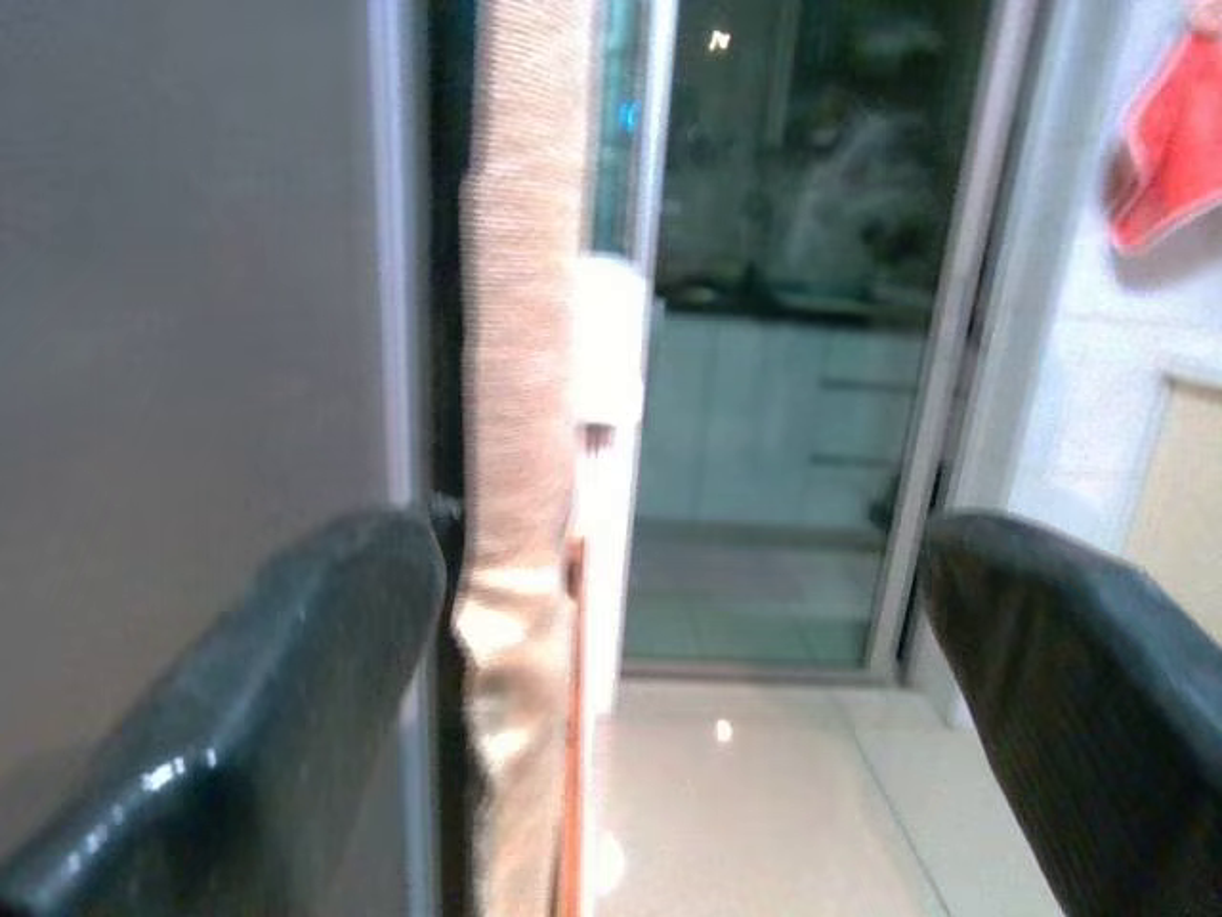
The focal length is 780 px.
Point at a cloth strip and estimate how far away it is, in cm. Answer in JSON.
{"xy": [524, 383], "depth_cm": 20.4}
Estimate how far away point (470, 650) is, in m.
0.224
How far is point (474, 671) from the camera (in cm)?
22.5
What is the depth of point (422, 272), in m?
0.192
